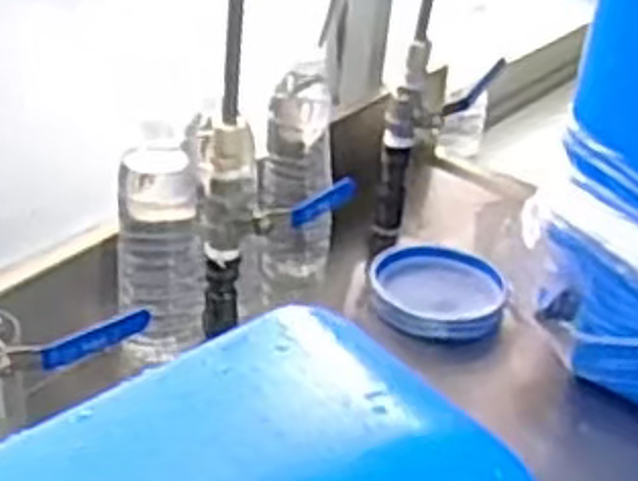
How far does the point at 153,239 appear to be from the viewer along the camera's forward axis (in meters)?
0.915

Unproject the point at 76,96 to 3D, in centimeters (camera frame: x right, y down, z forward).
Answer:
(-19.8, -11.7, 96.3)

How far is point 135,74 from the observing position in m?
1.014

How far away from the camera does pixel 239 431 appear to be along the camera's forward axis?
35.1 cm

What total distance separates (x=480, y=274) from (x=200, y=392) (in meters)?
0.715

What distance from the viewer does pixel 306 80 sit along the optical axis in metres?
0.997

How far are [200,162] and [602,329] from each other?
0.337 meters

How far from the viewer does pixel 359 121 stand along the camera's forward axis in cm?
111.6

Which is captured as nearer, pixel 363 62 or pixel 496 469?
pixel 496 469

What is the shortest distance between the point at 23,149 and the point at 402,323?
345 millimetres

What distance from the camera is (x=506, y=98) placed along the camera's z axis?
147.4 centimetres

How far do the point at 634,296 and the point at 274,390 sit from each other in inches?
22.94

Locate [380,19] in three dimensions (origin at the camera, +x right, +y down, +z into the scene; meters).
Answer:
(0.062, -0.226, 1.227)

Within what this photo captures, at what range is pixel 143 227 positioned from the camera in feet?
2.974

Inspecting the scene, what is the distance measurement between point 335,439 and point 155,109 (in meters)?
0.762

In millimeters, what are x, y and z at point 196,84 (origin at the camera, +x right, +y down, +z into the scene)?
(-112, -143, 1088)

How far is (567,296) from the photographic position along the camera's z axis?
3.114 ft

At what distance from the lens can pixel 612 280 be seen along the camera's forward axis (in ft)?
2.969

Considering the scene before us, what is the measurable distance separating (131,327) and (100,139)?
27.1 cm

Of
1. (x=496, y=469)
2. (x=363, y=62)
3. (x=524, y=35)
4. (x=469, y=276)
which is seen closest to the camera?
(x=496, y=469)

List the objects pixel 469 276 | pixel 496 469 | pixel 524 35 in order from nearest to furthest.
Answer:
pixel 496 469 → pixel 469 276 → pixel 524 35
